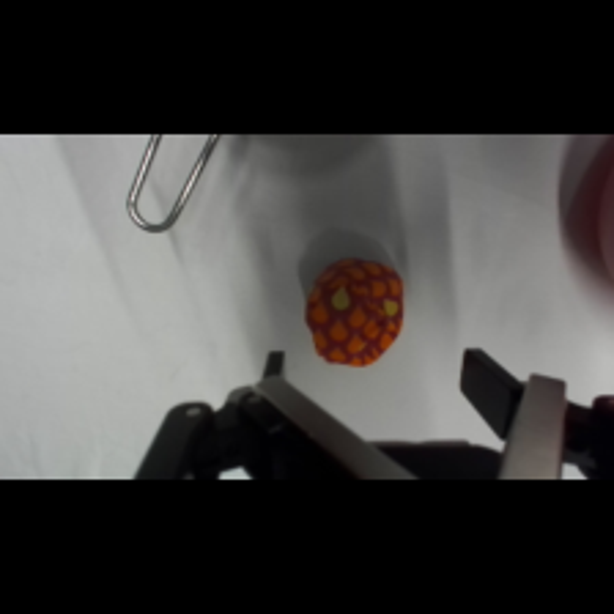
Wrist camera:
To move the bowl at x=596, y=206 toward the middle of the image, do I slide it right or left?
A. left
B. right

A

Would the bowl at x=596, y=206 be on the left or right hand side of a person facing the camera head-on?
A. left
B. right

A

